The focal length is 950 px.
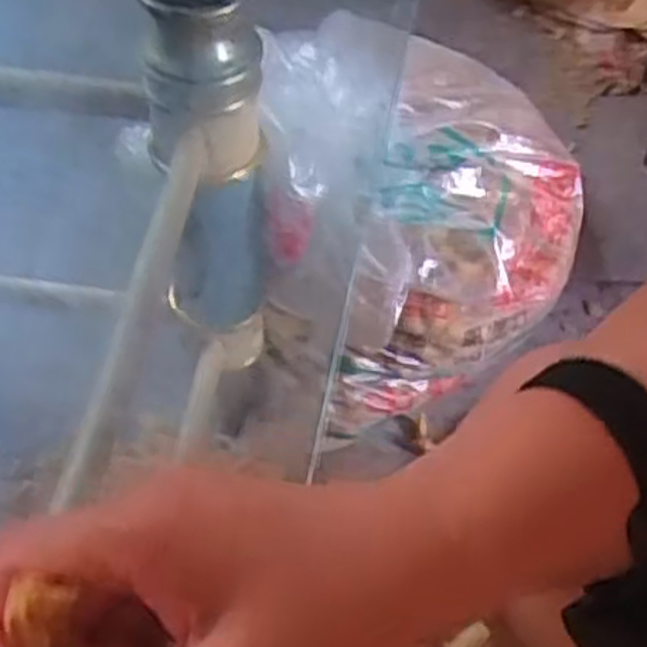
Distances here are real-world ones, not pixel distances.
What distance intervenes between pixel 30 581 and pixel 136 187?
59.8cm

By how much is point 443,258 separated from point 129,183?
274mm

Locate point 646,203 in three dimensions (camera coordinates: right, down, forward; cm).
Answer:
(38.6, -14.4, 113.6)

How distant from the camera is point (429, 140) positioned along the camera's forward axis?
77.7 cm

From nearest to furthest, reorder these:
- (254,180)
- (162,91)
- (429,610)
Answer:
(429,610)
(162,91)
(254,180)

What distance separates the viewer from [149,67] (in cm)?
60.0

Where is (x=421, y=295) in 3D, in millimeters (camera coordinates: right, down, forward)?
(80, -23, 778)

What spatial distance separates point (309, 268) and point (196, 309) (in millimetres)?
115

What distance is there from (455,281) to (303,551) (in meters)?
0.54

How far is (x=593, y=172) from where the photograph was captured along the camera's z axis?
1169 mm

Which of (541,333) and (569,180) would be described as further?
(541,333)

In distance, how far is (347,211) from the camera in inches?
28.65

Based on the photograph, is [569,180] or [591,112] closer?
[569,180]

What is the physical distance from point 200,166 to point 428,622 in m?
0.45

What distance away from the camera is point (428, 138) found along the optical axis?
0.78 m

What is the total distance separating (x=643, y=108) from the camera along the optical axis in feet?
4.06

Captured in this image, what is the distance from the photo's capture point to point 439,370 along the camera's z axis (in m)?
0.86

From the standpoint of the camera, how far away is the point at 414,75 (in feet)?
2.68

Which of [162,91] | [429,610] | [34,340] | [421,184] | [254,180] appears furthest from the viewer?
[34,340]

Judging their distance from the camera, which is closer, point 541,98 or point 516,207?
point 516,207

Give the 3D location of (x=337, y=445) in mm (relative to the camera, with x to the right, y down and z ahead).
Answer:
(13, 112, 882)

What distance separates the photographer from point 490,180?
31.15 inches

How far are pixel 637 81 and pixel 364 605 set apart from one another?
3.875ft
